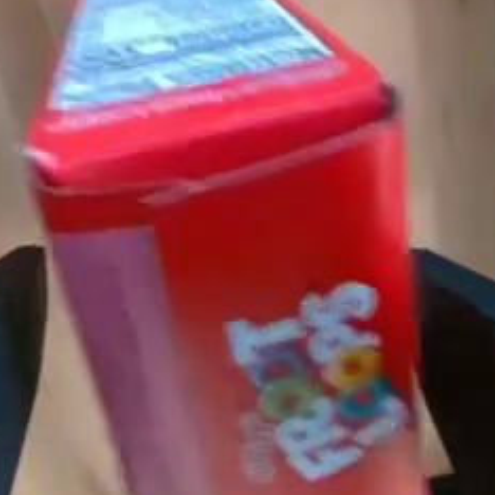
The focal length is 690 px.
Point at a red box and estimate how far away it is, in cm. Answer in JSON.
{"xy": [218, 138], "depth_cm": 7.5}
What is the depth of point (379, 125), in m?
0.08
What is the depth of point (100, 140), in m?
0.08
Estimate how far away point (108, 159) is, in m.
0.07
